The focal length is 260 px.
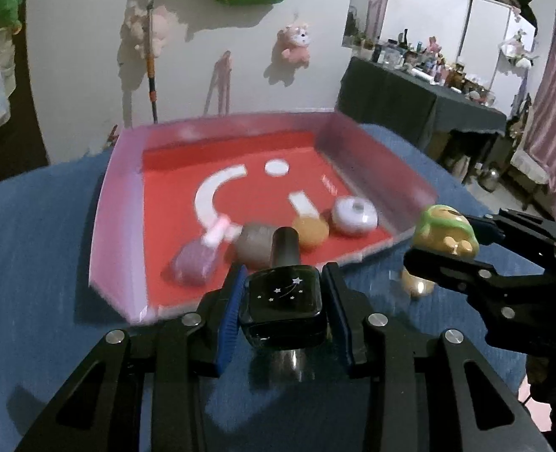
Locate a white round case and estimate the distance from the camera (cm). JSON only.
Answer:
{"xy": [354, 215], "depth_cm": 26.2}

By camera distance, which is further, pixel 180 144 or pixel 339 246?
pixel 180 144

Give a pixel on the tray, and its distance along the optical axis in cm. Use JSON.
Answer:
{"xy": [116, 229], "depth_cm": 19.8}

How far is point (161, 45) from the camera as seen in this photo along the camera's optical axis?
2.764 feet

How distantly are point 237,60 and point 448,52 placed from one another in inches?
72.35

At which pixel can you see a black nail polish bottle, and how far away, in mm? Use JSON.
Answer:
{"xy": [282, 303], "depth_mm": 100}

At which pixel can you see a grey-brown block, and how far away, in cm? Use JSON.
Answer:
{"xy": [253, 239], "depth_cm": 23.0}

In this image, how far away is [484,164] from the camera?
5.336 feet

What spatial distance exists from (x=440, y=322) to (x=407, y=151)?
1.210ft

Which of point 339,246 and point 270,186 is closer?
point 339,246

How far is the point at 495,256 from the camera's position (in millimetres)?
267

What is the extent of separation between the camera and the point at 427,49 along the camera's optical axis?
4.240 ft

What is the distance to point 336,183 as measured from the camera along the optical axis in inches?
13.24

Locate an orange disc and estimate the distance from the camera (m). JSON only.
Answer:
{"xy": [311, 230], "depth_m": 0.252}

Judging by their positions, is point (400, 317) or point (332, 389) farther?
point (400, 317)

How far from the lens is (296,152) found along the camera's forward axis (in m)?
0.375

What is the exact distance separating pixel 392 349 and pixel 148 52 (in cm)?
123.2

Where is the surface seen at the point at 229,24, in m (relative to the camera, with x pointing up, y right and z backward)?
(0.961, -0.241, -0.961)

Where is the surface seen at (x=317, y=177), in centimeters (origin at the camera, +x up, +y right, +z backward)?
(6.5, 5.3, -34.3)

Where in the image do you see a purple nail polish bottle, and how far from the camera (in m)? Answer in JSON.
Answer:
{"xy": [195, 266], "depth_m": 0.201}

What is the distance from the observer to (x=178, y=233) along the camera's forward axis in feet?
0.822

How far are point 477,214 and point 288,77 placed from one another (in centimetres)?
129.1

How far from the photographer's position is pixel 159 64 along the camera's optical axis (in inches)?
38.28
